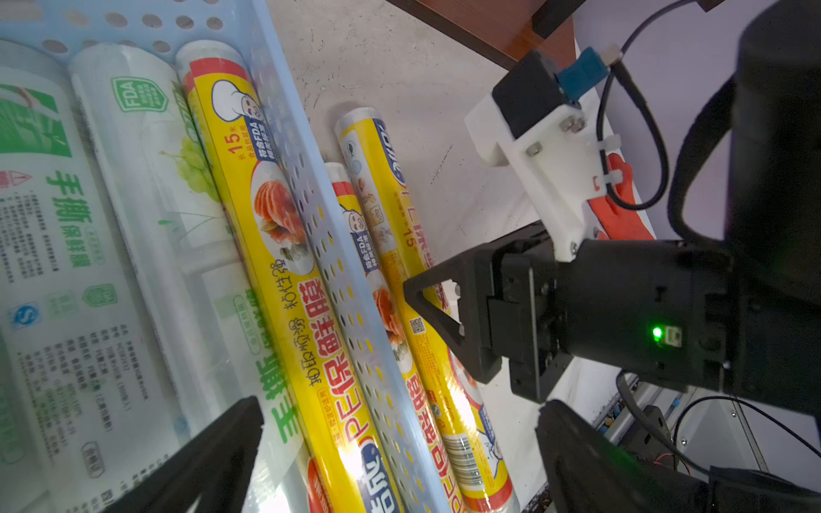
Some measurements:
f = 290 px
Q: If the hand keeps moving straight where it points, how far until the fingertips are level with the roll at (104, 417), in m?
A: 0.017 m
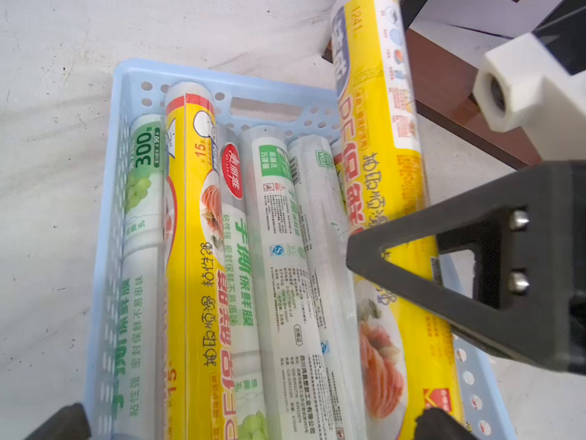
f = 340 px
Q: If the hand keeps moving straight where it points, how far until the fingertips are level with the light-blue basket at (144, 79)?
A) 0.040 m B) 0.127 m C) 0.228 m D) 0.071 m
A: C
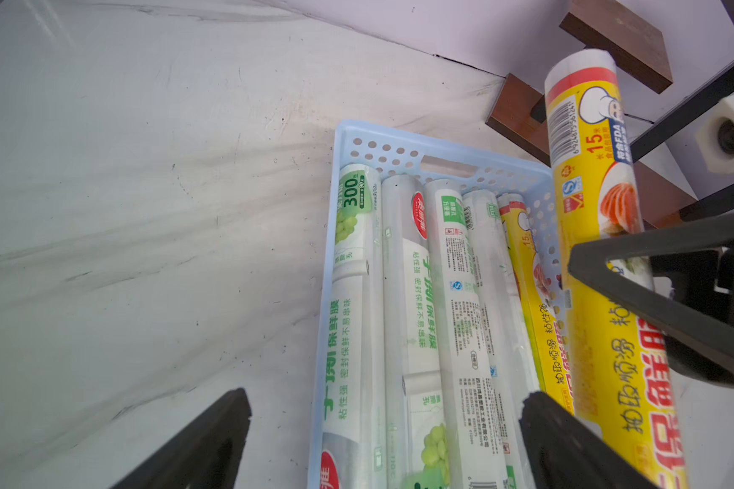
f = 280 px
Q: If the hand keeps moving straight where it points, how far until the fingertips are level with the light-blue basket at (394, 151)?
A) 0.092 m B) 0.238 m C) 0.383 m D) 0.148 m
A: B
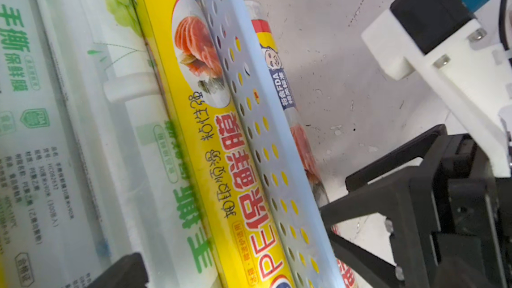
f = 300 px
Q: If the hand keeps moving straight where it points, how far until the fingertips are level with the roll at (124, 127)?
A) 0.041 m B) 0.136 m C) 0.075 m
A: C
